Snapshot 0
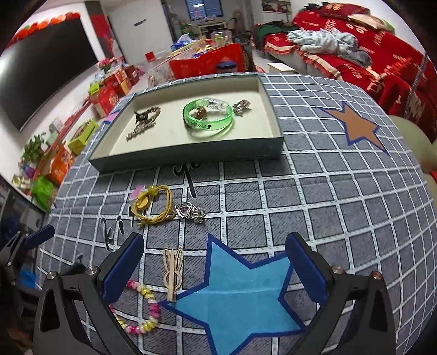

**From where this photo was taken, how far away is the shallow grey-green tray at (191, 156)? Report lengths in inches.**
~8.0 in

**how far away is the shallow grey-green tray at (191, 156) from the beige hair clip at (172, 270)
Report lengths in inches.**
~5.2 in

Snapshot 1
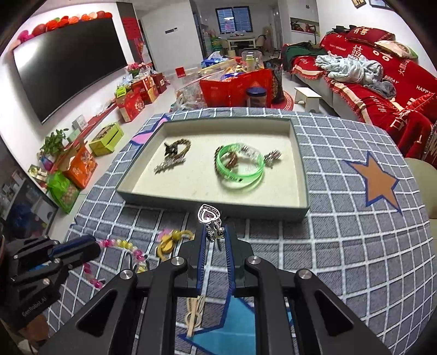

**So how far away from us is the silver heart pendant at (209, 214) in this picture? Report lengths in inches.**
~5.5 in

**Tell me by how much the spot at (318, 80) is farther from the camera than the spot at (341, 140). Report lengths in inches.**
~35.6 in

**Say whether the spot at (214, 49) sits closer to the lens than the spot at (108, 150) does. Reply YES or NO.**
NO

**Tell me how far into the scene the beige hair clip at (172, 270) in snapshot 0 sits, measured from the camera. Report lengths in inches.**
~5.6 in

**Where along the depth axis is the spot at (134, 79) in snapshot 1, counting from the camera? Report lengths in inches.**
~79.2 in

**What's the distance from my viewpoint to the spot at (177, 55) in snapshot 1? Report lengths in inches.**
~134.3 in

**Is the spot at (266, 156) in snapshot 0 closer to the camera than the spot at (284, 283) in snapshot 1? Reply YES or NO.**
NO

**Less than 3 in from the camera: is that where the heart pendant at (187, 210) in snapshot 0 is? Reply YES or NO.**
NO

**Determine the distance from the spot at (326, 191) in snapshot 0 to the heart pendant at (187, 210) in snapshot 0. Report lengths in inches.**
~6.2 in

